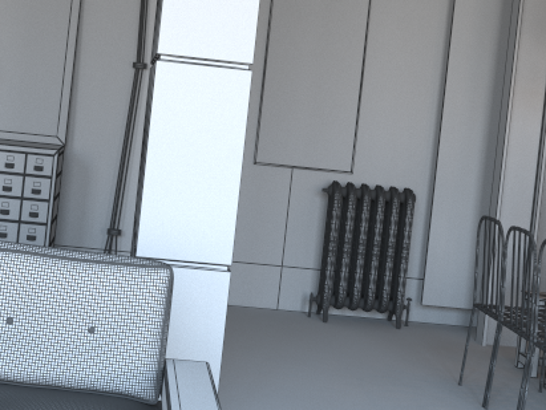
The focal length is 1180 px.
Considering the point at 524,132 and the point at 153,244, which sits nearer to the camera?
the point at 153,244

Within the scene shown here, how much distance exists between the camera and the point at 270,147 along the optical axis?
8.40 meters

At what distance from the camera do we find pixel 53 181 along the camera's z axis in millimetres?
7586

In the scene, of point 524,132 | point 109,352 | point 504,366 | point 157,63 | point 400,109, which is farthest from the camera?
point 400,109

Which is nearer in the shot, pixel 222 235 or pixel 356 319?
pixel 222 235

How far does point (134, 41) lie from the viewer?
822 centimetres

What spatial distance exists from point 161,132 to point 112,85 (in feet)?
11.9

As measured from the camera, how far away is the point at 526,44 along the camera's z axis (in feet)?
26.0

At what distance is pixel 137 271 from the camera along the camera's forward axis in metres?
3.81

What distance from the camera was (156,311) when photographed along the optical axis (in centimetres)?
380

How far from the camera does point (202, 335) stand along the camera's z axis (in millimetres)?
4807

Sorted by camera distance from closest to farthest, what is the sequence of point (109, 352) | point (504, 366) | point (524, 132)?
point (109, 352) < point (504, 366) < point (524, 132)

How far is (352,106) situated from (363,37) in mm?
501

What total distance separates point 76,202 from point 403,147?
2.37m

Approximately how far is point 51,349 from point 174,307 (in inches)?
42.6

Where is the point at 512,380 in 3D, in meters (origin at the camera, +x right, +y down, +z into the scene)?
(1.40, 1.02, 7.04)

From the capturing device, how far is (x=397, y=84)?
27.8ft

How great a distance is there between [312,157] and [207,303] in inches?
148

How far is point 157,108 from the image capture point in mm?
4695

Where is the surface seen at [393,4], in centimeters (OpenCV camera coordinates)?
(87, -144, 841)

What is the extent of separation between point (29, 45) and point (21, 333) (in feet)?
15.2

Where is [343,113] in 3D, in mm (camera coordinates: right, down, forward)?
(504, -659, 8436)

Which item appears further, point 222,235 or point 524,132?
point 524,132
